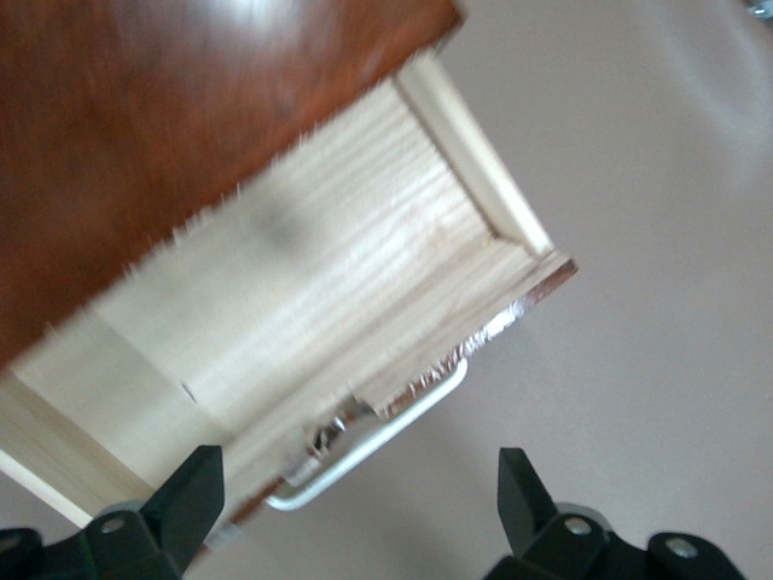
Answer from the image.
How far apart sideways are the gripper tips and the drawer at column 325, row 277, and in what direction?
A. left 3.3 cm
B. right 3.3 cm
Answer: A.
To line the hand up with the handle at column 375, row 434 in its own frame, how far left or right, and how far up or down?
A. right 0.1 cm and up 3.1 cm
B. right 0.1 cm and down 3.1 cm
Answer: B.
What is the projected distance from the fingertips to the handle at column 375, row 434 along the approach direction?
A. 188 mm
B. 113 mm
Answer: B.
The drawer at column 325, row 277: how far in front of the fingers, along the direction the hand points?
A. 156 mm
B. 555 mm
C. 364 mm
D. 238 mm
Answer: A.
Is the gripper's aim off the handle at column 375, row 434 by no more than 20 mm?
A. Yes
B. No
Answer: B.
